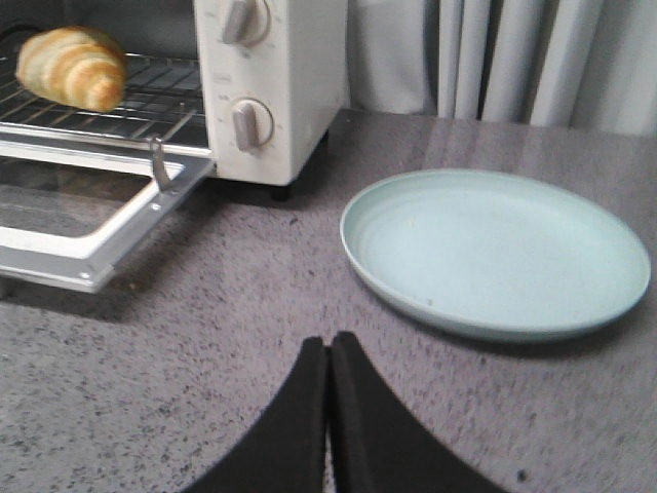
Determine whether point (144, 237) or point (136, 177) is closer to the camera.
point (144, 237)
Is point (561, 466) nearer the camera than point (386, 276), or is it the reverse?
point (561, 466)
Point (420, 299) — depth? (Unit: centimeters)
approx. 32.1 cm
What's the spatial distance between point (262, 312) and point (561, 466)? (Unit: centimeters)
approx. 17.9 cm
